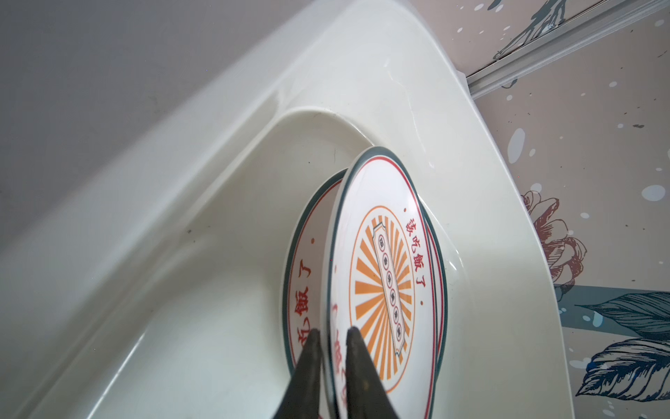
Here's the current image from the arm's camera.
fingertip-to-top sunburst plate located at <384, 290> lateral offset (mm):
36 to the right
axial distance tip to the top sunburst plate located at <384, 290> (mm):
57
